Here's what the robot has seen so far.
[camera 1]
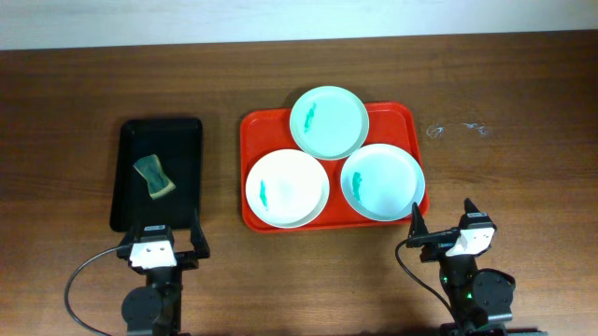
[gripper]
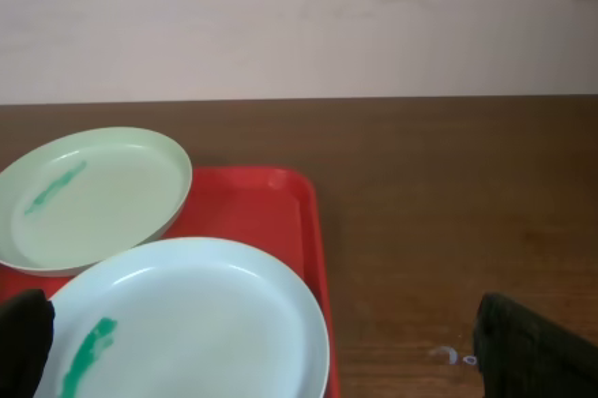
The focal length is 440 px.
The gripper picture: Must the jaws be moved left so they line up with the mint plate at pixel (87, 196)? yes
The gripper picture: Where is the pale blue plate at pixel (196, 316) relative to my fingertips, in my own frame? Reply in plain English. The gripper-frame move from the fingertips to the pale blue plate at pixel (196, 316) is 43 mm to the left, 152 mm down and 150 mm forward.
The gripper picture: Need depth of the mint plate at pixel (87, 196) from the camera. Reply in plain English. From the lens, the mint plate at pixel (87, 196) is about 417 mm away.
